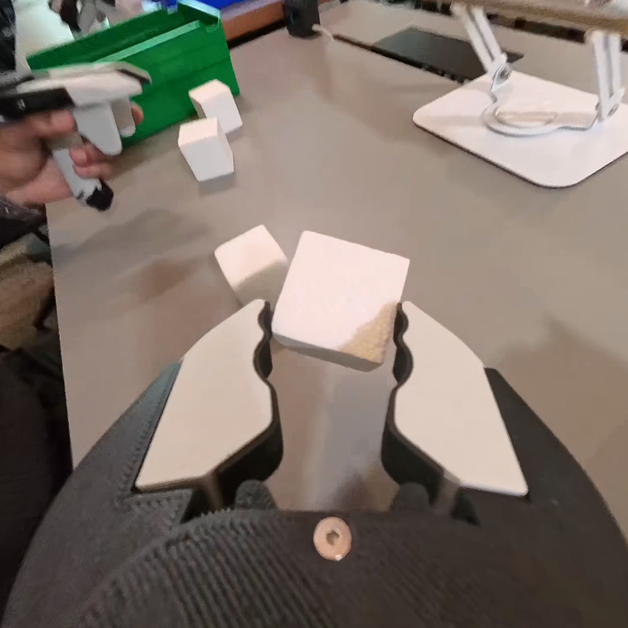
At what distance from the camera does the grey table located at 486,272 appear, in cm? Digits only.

25.5

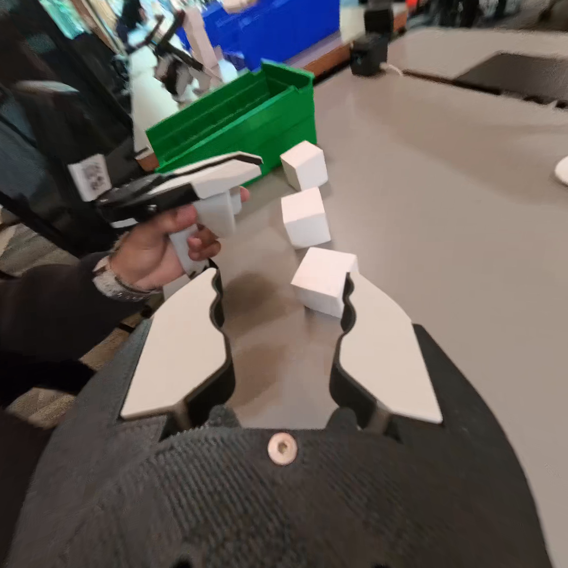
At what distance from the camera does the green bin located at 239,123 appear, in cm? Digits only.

35.6

